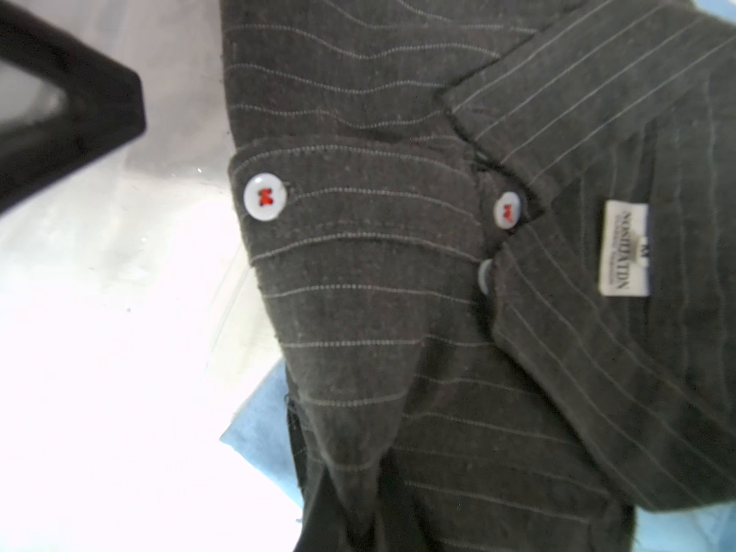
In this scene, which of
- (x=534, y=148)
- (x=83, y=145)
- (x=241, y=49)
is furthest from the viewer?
(x=534, y=148)

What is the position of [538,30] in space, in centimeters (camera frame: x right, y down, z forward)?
(6.2, -8.4, 11.5)

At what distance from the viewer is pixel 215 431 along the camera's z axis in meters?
0.13

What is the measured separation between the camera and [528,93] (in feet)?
0.37

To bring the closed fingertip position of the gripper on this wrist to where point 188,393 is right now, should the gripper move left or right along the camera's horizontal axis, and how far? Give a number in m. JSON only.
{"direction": "left", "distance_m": 0.071}

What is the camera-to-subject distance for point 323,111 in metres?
0.10

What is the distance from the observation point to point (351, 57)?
10.2 cm

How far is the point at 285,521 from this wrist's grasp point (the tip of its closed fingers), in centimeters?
6.5

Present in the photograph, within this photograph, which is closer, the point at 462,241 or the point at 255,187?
the point at 255,187

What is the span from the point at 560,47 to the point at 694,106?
5.7cm

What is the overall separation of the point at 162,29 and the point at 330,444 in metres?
0.17

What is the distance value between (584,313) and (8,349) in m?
0.22

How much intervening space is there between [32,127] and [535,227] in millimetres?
138

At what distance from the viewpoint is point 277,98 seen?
0.306 feet

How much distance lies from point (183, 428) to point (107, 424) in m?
0.03

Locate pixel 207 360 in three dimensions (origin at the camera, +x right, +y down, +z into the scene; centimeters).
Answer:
(-6.8, 3.3, 12.7)

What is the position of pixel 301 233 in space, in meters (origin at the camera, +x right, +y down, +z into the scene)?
(-0.018, -0.010, 0.081)

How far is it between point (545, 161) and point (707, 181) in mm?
62

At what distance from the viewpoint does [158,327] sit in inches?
4.89

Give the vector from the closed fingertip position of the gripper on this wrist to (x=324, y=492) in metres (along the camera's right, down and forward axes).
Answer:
(-0.006, -0.004, -0.025)

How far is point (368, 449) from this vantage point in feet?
0.25

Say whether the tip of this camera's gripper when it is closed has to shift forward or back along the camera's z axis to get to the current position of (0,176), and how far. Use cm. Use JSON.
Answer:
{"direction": "back", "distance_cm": 4.1}

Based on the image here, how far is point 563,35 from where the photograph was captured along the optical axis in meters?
0.12

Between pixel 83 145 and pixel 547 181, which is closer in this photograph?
pixel 83 145

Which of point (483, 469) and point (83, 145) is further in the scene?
point (483, 469)

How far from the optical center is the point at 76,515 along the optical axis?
118 millimetres

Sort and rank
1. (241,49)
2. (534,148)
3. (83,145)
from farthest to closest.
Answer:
1. (534,148)
2. (241,49)
3. (83,145)
